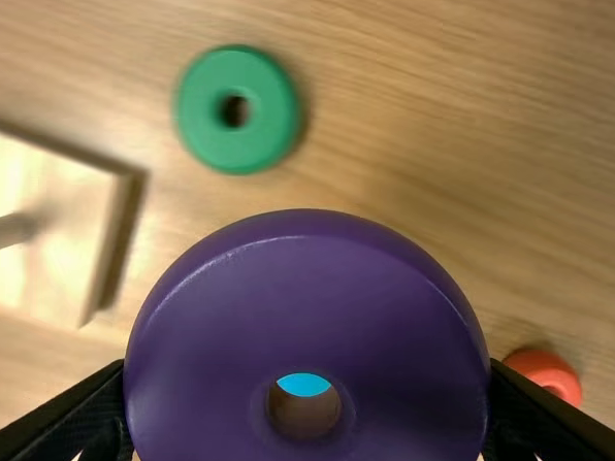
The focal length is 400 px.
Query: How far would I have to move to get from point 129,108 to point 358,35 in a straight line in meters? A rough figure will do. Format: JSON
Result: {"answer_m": 0.12}
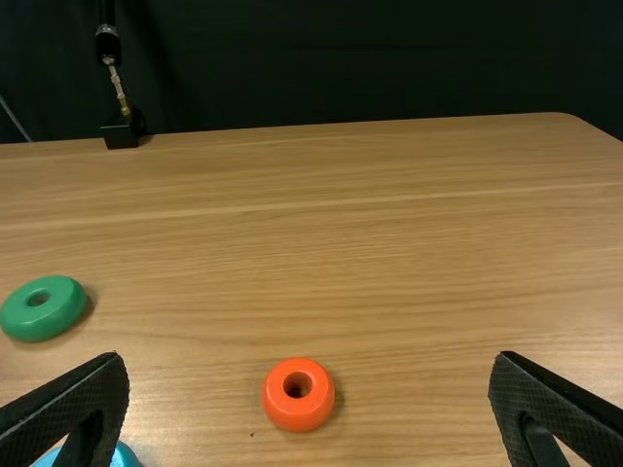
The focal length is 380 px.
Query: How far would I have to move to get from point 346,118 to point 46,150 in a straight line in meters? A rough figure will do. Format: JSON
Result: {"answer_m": 0.49}
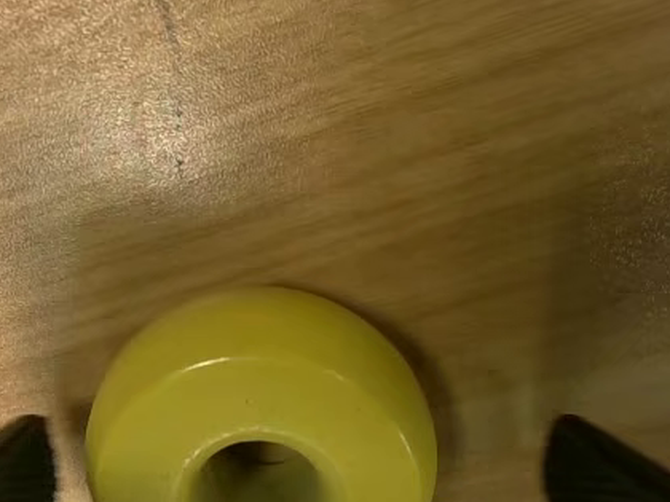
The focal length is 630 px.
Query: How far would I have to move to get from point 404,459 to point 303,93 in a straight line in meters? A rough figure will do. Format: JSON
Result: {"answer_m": 0.05}
